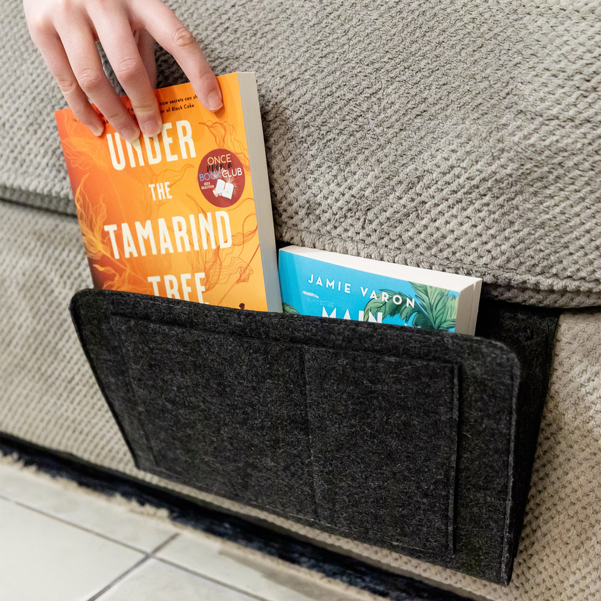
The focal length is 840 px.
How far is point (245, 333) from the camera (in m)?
0.563
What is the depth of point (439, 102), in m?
0.541
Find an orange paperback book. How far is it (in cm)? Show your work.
Location: (180, 201)
Edge pixels: (68, 109), (277, 310)
Size in pixels = √((277 − 68)² + (310 − 109)²) = 290 px
Physical size ≈ 21.2 cm
Depth = focal length × physical size / size in pixels = 840 × 21.2 / 290 = 61.4 cm
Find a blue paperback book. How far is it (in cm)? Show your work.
Location: (376, 291)
Edge pixels: (280, 275), (477, 308)
Size in pixels = √((477 − 280)² + (308 − 275)²) = 200 px
Physical size ≈ 13.3 cm
Depth = focal length × physical size / size in pixels = 840 × 13.3 / 200 = 55.9 cm
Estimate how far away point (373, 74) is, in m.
0.558
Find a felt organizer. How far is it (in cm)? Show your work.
Location: (333, 415)
Edge pixels: (88, 358), (532, 463)
Size in pixels = √((532 − 88)² + (463 − 358)²) = 456 px
Physical size ≈ 30.5 cm
Depth = focal length × physical size / size in pixels = 840 × 30.5 / 456 = 56.2 cm
